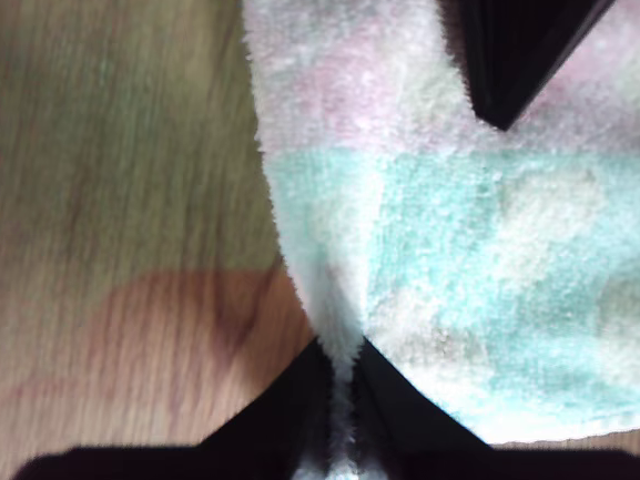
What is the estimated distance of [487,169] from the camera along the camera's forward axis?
135 millimetres

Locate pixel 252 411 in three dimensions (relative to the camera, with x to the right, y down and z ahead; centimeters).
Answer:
(-1.2, 3.0, 8.8)

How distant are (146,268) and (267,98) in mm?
52

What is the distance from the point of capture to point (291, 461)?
7.5cm

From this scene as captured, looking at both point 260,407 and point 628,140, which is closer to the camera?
point 260,407

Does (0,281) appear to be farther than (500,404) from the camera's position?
No

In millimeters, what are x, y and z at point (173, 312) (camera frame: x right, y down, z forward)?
(-36, 18, 126)

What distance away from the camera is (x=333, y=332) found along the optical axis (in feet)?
0.40

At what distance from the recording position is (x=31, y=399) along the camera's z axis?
0.12 metres

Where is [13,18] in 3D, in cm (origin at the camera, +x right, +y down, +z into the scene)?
(-6.9, -5.0, 11.5)

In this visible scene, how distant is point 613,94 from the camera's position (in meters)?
0.14

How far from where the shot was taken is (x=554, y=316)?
14.1cm

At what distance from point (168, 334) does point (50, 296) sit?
0.092ft

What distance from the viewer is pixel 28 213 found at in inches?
4.64

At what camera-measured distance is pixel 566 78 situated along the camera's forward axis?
0.449 feet

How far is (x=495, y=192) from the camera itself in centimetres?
13.5

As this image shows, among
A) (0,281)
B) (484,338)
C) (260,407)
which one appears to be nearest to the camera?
(260,407)

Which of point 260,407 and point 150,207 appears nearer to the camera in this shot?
point 260,407

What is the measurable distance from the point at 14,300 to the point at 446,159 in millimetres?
111

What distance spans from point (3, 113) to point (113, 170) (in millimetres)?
26

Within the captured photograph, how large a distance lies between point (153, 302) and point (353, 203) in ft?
0.18

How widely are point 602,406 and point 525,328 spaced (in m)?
0.03

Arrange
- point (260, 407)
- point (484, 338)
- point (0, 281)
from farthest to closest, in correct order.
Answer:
point (484, 338), point (0, 281), point (260, 407)
